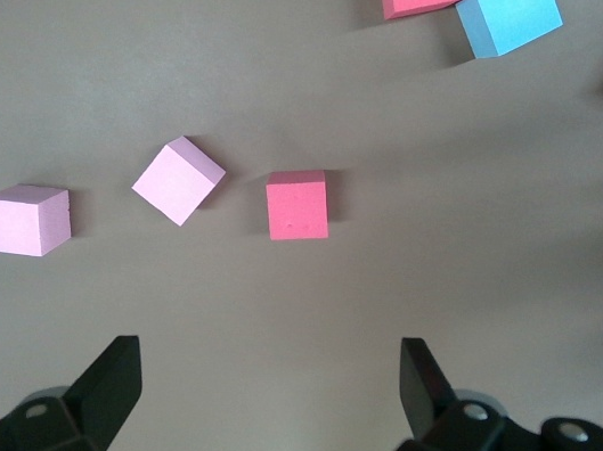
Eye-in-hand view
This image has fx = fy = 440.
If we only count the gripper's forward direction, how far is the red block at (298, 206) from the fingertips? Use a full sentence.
Measured along the approach axis, the fingertips are short of the red block at (298, 206) by 288 millimetres.
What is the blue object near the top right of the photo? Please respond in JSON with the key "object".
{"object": "block"}
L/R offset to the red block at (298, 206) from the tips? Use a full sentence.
The left/right displacement of the red block at (298, 206) relative to the tool tip is 10 millimetres right.
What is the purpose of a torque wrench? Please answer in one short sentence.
A torque wrench tightens fasteners to a specified torque.
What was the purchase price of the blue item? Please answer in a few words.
The photo cannot show that.
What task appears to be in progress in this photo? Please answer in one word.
Grasping
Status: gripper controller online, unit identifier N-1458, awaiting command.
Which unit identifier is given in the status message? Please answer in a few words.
Unit identifier N-1458.
